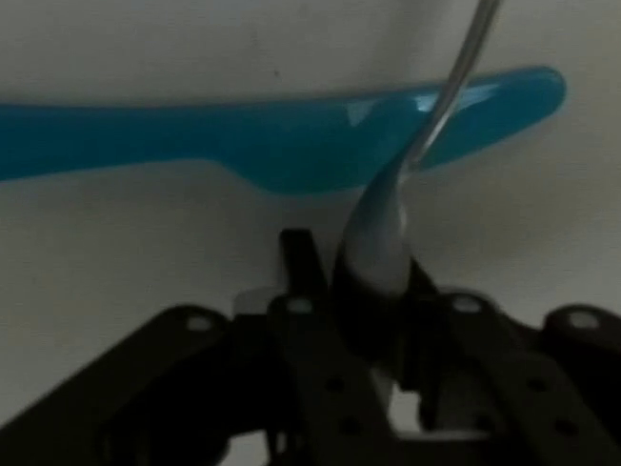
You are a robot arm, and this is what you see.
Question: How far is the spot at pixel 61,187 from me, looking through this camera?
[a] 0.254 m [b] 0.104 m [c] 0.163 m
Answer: [c] 0.163 m

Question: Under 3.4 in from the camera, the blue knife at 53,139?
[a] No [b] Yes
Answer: [a] No

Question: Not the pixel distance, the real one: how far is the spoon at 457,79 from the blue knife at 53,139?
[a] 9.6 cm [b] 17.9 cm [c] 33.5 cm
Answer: [a] 9.6 cm

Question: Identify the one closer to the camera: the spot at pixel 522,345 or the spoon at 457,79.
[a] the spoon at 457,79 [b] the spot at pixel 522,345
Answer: [b] the spot at pixel 522,345

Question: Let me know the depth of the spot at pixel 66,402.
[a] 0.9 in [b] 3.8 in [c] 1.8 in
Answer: [b] 3.8 in

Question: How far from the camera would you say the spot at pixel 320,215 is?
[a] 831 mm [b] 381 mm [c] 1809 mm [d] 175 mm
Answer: [d] 175 mm

